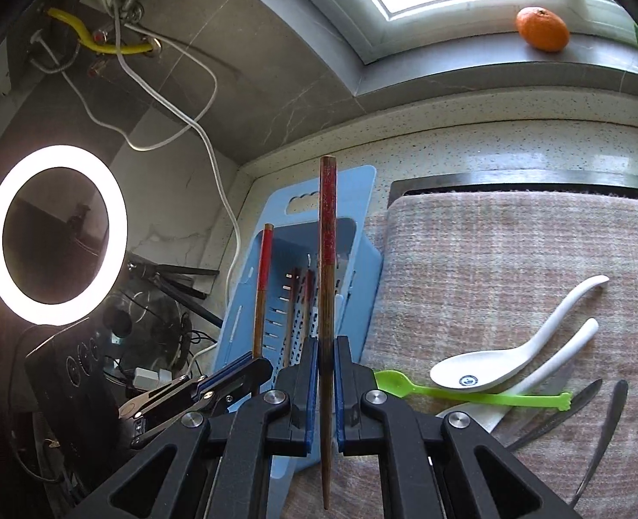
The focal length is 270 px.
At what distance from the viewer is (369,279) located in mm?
256

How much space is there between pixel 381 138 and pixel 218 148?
1.219 ft

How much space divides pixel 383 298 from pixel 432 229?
0.271 ft

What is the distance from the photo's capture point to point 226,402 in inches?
5.65

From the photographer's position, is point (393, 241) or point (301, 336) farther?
point (301, 336)

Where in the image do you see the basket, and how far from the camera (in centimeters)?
(358, 217), 24.0 centimeters

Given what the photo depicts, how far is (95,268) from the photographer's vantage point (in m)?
0.305

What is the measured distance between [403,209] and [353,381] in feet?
0.728

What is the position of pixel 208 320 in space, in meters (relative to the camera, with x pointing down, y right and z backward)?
(0.106, -0.199, -0.440)

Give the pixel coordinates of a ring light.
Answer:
[56, 230]

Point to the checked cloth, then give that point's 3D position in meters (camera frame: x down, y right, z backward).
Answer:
(497, 252), at (-0.008, 0.151, -0.191)

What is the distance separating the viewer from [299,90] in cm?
35.4

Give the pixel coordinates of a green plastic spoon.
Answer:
[454,392]

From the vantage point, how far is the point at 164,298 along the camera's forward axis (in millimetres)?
585

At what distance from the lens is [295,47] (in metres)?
0.277

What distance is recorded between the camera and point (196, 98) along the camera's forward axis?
0.398 meters

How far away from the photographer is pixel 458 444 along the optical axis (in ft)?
0.166

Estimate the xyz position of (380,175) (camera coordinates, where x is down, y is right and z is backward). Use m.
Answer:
(-0.122, 0.088, -0.367)

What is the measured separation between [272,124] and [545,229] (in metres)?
0.452

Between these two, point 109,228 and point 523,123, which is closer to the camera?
point 523,123
